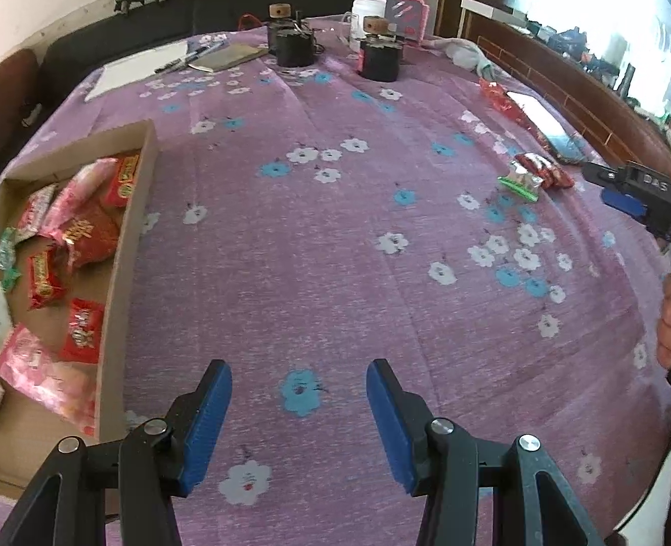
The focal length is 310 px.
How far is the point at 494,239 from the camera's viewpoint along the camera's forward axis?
21.9cm

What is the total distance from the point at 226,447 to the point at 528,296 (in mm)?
213

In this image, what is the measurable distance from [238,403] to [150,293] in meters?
0.089

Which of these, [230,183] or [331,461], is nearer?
[331,461]

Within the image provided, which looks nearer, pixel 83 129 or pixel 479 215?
pixel 479 215

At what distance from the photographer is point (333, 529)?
0.355 ft

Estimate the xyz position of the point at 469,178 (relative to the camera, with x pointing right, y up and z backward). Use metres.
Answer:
(0.124, 0.086, -0.259)

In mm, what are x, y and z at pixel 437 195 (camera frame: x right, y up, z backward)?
(83, 63, -239)

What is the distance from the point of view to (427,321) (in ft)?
0.576

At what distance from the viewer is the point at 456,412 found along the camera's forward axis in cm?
14.6

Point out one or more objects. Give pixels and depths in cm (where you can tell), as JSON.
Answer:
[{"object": "white mug", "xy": [366, 17]}, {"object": "cardboard tray", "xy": [130, 256], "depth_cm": 16.3}]

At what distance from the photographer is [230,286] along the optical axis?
177 mm

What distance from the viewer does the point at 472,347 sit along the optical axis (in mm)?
169

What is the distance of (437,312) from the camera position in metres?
0.179

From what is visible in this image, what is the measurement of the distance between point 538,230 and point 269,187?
0.762 feet

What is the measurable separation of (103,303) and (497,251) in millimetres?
275

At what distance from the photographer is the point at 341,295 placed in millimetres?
180

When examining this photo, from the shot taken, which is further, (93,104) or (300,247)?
(93,104)
